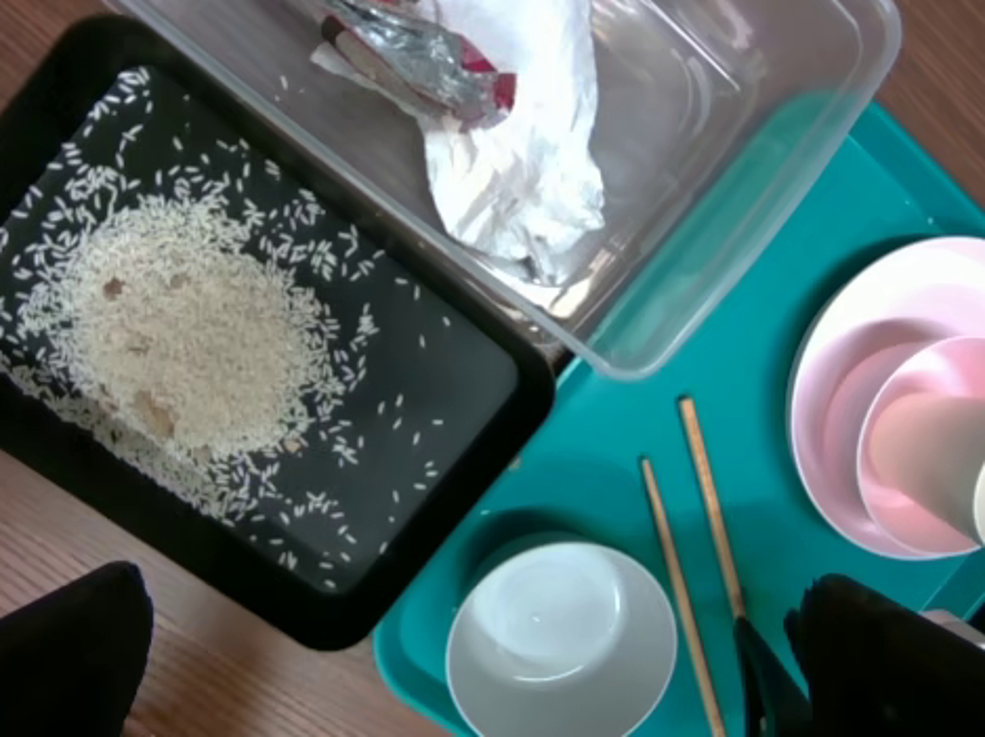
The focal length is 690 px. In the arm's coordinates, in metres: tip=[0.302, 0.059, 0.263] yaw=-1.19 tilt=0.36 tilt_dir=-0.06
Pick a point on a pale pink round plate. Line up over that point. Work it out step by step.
Pale pink round plate: pixel (954, 286)
Spot straight below the gripper: (394, 359)
Error right in the image ~ 0.318 m
Error up in the image ~ 0.042 m
Image right, in the arm's axes = (cos(yaw), sin(yaw)) = (cos(-1.19), sin(-1.19)) = (0.372, -0.928)
Image up, in the arm's axes = (-sin(yaw), cos(yaw)) = (0.928, 0.372)
Move = error right * image right + error up * image up = 0.318 * (0.372, -0.928) + 0.042 * (0.928, 0.372) = (0.157, -0.279) m
Target = tip + move = (0.302, 0.059) + (0.157, -0.279) = (0.459, -0.220) m
Length of the move = sqrt(0.157**2 + (-0.279)**2) = 0.320 m
Lined up before the move (within 0.02 m)? 0.320 >= 0.02, so no
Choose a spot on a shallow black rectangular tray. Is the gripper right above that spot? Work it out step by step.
Shallow black rectangular tray: pixel (110, 45)
Spot straight below the gripper: (394, 359)
Error right in the image ~ -0.131 m
Error up in the image ~ 0.149 m
Image right, in the arm's axes = (cos(yaw), sin(yaw)) = (cos(-1.19), sin(-1.19)) = (0.372, -0.928)
Image up, in the arm's axes = (-sin(yaw), cos(yaw)) = (0.928, 0.372)
Move = error right * image right + error up * image up = -0.131 * (0.372, -0.928) + 0.149 * (0.928, 0.372) = (0.090, 0.177) m
Target = tip + move = (0.302, 0.059) + (0.090, 0.177) = (0.392, 0.236) m
Length of the move = sqrt(0.090**2 + 0.177**2) = 0.199 m
Lined up (within 0.02 m)? 0.199 >= 0.02, so no
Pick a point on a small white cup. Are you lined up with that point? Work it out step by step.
Small white cup: pixel (563, 635)
Spot straight below the gripper: (394, 359)
Error right in the image ~ 0.096 m
Error up in the image ~ -0.159 m
Image right, in the arm's axes = (cos(yaw), sin(yaw)) = (cos(-1.19), sin(-1.19)) = (0.372, -0.928)
Image up, in the arm's axes = (-sin(yaw), cos(yaw)) = (0.928, 0.372)
Move = error right * image right + error up * image up = 0.096 * (0.372, -0.928) + (-0.159) * (0.928, 0.372) = (-0.112, -0.148) m
Target = tip + move = (0.302, 0.059) + (-0.112, -0.148) = (0.190, -0.089) m
Length of the move = sqrt((-0.112)**2 + (-0.148)**2) = 0.186 m
Lined up (within 0.02 m)? 0.186 >= 0.02, so no
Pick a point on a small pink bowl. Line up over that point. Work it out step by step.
Small pink bowl: pixel (973, 368)
Spot straight below the gripper: (394, 359)
Error right in the image ~ 0.307 m
Error up in the image ~ -0.001 m
Image right, in the arm's axes = (cos(yaw), sin(yaw)) = (cos(-1.19), sin(-1.19)) = (0.372, -0.928)
Image up, in the arm's axes = (-sin(yaw), cos(yaw)) = (0.928, 0.372)
Move = error right * image right + error up * image up = 0.307 * (0.372, -0.928) + (-0.001) * (0.928, 0.372) = (0.113, -0.285) m
Target = tip + move = (0.302, 0.059) + (0.113, -0.285) = (0.415, -0.226) m
Length of the move = sqrt(0.113**2 + (-0.285)**2) = 0.307 m
Lined up before the move (within 0.02 m)? 0.307 >= 0.02, so no
